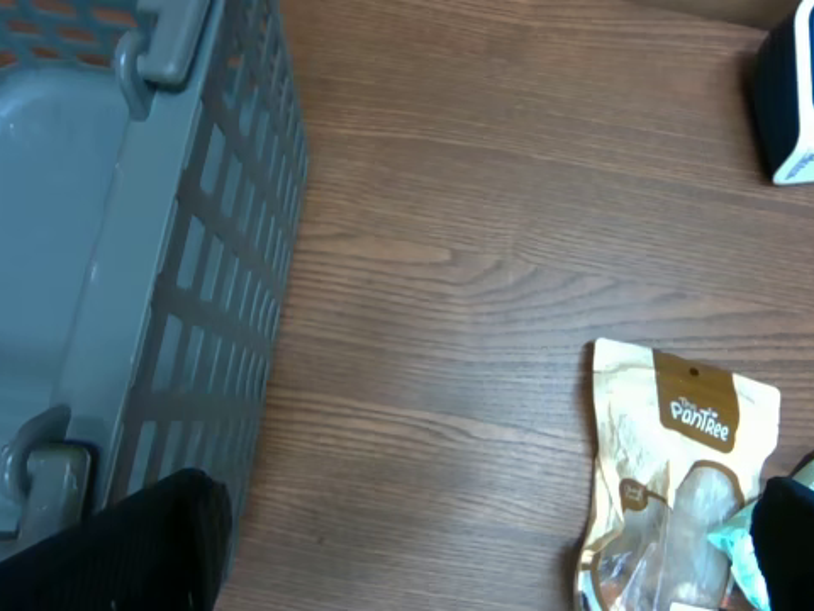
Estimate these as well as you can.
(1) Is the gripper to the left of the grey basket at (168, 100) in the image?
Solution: nope
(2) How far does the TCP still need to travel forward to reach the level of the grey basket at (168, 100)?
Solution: 92 mm
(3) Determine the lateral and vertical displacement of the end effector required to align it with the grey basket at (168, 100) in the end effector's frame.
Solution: 88 mm left; 57 mm up
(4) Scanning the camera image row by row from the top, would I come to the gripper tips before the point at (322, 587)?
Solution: yep
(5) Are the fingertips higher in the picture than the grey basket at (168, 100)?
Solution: nope
